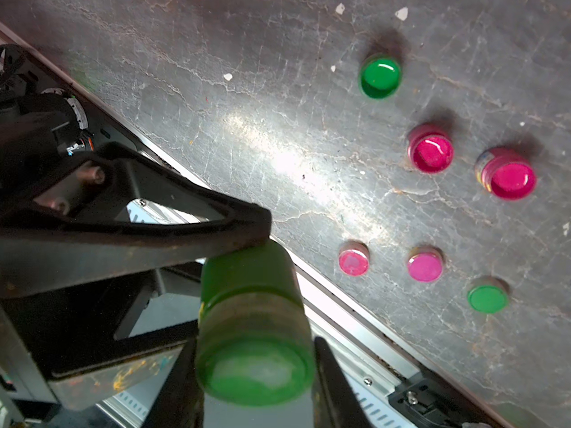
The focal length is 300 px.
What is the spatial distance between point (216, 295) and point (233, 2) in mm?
264

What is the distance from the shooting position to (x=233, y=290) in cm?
8.8

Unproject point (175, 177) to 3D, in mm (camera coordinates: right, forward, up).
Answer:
(-44, 117, 14)

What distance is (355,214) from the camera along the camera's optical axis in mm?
322

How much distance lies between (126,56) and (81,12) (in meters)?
0.064

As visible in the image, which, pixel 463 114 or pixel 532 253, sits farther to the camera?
pixel 532 253

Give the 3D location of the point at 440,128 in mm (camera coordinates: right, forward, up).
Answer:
(132, 270, 69)

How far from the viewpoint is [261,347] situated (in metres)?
0.080

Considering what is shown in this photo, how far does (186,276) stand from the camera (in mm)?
140

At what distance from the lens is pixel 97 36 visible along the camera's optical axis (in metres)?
0.298

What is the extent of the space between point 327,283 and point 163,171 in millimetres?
283

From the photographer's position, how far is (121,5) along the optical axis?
0.915 ft

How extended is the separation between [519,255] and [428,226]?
80 mm

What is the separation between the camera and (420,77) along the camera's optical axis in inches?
10.06

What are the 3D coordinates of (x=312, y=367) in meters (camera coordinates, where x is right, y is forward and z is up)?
(0.007, 0.086, -0.038)

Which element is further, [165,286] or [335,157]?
[335,157]

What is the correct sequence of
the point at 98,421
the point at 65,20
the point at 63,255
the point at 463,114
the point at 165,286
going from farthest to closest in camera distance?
the point at 98,421
the point at 65,20
the point at 463,114
the point at 165,286
the point at 63,255

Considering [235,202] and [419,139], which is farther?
[419,139]

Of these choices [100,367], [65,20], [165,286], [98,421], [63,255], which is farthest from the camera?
[98,421]

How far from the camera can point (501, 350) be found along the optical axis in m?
0.353

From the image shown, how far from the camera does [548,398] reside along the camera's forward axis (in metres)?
0.366

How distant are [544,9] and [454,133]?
0.309 ft

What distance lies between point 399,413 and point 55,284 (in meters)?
0.453
